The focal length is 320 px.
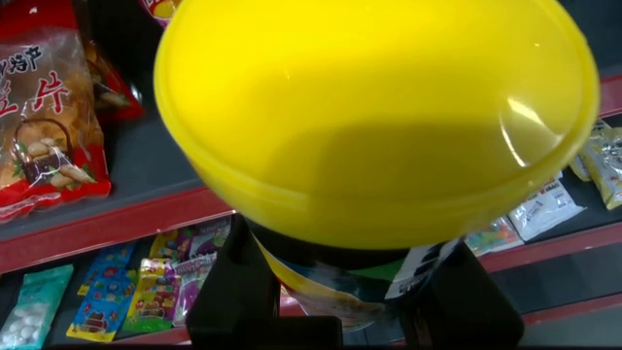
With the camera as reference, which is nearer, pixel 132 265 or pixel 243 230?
pixel 243 230

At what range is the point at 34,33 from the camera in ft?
1.23

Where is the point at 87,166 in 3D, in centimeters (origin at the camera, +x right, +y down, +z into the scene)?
(-25.8, -1.9, 35.7)

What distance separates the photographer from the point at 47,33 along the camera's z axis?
0.38m

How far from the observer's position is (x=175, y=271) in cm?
72.3

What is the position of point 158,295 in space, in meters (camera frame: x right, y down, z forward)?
(-0.351, 0.255, 0.714)

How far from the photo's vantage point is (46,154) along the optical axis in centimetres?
34.9

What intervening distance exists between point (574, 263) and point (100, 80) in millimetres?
1248

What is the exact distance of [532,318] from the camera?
2.988 feet

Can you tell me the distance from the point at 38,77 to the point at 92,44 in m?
0.10

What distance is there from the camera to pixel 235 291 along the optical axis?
0.07 m

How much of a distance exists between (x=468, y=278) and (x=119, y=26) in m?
0.55

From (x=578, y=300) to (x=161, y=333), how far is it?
109.2 cm

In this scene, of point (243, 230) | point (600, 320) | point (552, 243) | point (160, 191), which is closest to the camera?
point (243, 230)

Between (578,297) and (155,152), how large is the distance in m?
1.14

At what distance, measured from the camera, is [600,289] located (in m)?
0.90

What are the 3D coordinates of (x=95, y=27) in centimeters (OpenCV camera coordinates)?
(-31.7, -22.7, 45.2)

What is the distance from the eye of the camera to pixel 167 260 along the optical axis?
0.75m

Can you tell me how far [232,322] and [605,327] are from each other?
124.6cm

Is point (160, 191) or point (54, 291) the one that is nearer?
point (160, 191)

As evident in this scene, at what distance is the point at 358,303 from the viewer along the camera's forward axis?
0.07m

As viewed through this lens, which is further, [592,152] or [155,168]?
[592,152]

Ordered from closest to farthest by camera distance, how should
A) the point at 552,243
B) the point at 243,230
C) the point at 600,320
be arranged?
1. the point at 243,230
2. the point at 552,243
3. the point at 600,320
